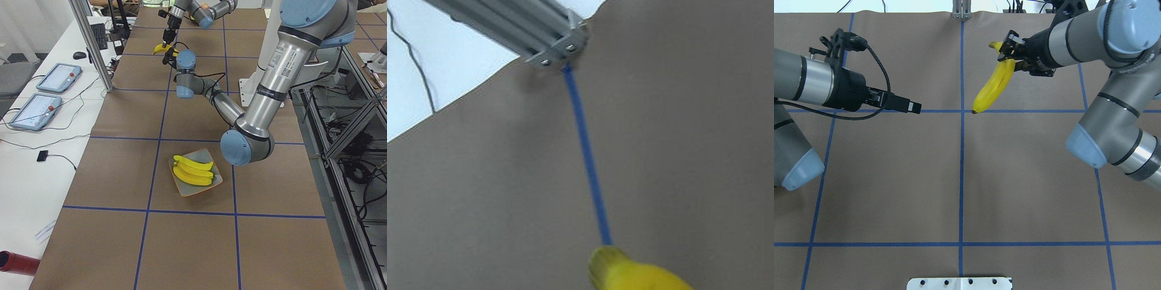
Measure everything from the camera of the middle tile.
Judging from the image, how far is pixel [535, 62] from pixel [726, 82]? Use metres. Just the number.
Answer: 0.206
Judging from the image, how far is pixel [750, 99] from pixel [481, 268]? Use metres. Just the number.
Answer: 0.316
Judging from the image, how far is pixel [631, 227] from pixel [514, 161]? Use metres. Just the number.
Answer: 0.164
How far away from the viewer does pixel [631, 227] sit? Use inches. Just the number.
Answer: 17.9
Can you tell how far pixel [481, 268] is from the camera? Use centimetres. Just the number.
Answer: 55.1
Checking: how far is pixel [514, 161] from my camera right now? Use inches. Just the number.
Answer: 22.1
